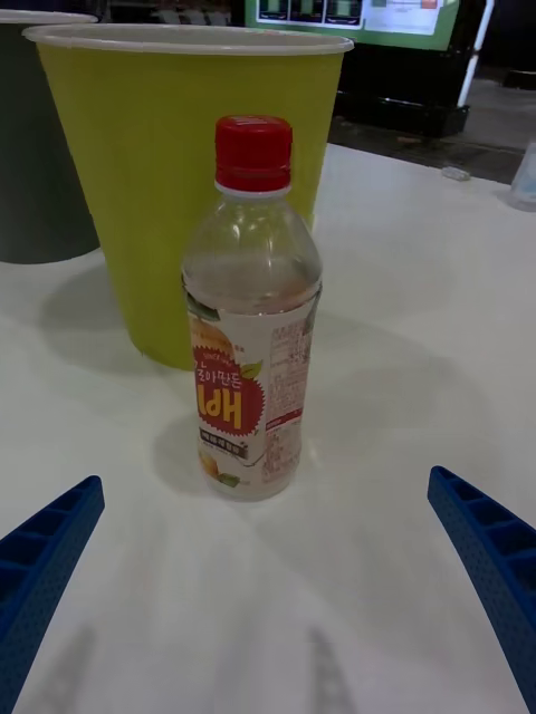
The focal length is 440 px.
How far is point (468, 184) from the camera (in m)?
0.802
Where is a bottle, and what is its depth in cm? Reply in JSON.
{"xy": [251, 283], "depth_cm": 18.5}
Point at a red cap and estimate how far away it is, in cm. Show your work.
Position in the image: (242, 152)
Opposite edges: (254, 116), (254, 191)
Span in the image = 191 - 116 = 75 px
Physical span ~ 3.0 cm
Depth = focal length * physical span / span in the image = 440 * 3.0 / 75 = 17.6 cm
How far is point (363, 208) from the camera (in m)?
0.684
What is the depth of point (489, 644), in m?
0.223
